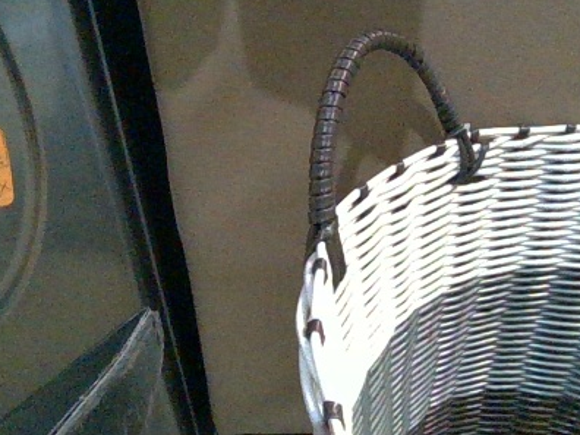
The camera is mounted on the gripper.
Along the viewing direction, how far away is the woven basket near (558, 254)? 43.1 centimetres
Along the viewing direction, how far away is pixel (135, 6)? 38.6 centimetres
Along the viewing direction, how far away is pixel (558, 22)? 34.8 centimetres
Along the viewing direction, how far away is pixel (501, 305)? 45.7 centimetres
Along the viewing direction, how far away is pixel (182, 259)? 50.8 centimetres
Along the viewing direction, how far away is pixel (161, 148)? 44.6 centimetres
